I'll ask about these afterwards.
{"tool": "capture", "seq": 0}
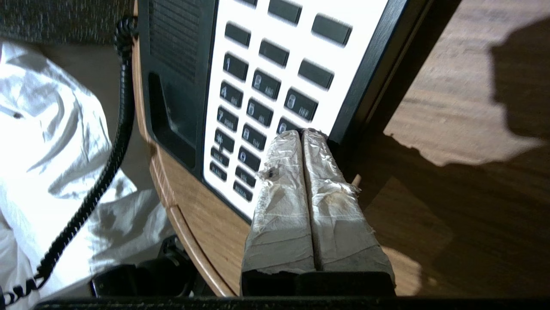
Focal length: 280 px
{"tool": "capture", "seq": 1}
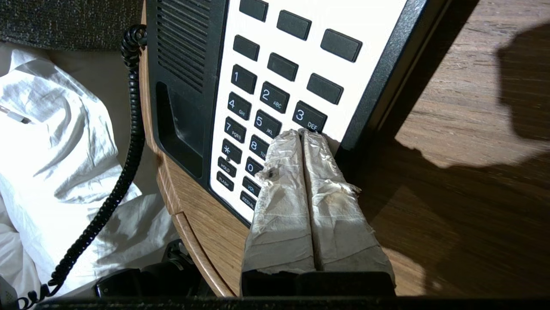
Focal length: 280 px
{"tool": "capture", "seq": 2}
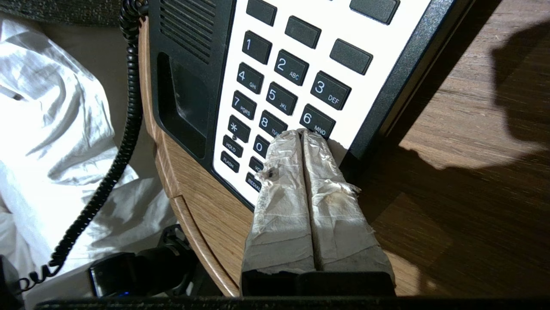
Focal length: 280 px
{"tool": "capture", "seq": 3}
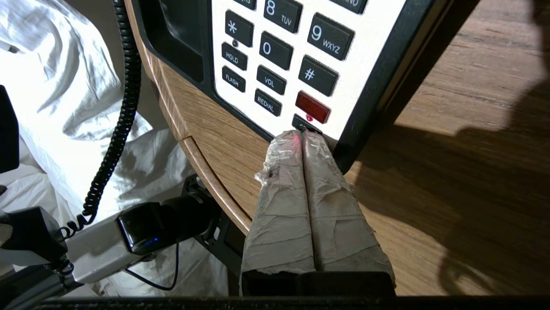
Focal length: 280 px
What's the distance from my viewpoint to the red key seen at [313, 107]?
Roughly 10.0 centimeters.
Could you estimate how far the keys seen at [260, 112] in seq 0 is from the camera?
Roughly 12.5 centimeters.
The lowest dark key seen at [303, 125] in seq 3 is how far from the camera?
Roughly 11.0 centimeters.
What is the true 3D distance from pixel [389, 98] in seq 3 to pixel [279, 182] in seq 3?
Roughly 4.6 centimeters.
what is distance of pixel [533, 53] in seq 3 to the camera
Roughly 8.2 centimeters.
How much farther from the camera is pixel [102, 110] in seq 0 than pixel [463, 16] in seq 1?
36.6 centimeters.
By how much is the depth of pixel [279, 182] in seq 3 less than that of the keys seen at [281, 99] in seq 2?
2.3 centimeters.
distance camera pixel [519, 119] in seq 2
Roughly 10.0 centimeters.
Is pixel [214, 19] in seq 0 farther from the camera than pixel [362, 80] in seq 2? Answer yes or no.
Yes.
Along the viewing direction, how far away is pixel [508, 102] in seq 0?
Roughly 10.3 centimeters.
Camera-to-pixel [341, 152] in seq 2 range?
Roughly 10.7 centimeters.
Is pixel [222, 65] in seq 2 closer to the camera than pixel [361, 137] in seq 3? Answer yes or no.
No.
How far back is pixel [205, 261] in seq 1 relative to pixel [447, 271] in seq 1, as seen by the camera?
Roughly 13.7 centimeters.
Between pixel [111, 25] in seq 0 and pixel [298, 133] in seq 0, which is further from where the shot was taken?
Pixel [111, 25] in seq 0.
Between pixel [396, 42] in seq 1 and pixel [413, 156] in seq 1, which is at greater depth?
Pixel [413, 156] in seq 1.
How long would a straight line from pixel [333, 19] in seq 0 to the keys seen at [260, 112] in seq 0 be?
Roughly 4.9 centimeters.
